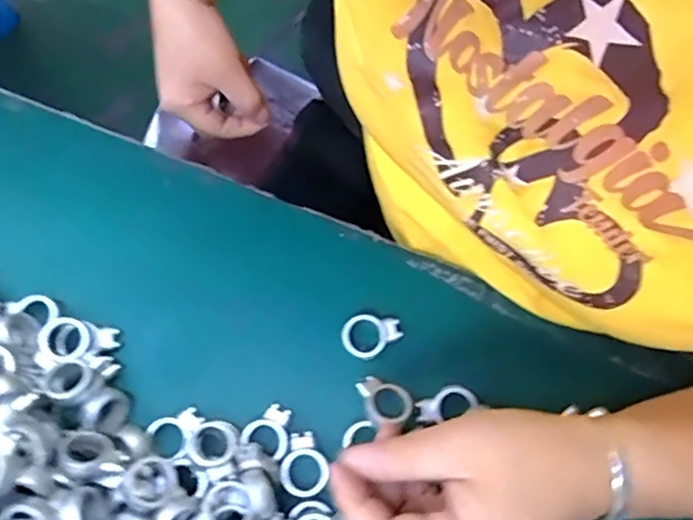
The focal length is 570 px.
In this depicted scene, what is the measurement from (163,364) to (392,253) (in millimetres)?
158

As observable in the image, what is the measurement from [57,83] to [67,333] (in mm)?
992

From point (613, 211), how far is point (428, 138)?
8.8 centimetres

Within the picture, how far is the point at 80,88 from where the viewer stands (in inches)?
45.66

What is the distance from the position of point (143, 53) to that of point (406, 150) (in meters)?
1.08

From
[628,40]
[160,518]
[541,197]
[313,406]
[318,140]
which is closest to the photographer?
[628,40]

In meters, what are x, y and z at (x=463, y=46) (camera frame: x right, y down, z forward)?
(0.047, -0.086, 0.231)

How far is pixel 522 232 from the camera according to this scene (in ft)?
0.85

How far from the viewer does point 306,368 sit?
1.123 feet

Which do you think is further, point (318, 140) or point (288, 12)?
point (288, 12)

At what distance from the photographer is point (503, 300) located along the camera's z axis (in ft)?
1.17

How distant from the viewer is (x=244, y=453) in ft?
1.03

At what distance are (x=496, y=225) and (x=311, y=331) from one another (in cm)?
13.6

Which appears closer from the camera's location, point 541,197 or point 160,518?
point 541,197

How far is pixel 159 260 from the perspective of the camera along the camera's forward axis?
1.206 feet

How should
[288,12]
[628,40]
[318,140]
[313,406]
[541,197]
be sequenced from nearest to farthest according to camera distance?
[628,40], [541,197], [313,406], [318,140], [288,12]

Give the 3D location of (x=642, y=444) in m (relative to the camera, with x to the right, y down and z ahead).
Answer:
(0.130, 0.081, 0.251)

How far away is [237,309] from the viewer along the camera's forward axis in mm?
357

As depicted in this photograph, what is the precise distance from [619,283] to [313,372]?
17.9cm

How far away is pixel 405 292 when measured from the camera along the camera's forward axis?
35.5 centimetres

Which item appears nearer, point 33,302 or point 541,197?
point 541,197

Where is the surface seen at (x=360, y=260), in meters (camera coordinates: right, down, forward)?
(0.009, 0.000, 0.363)

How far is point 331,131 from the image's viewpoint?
49.9 cm
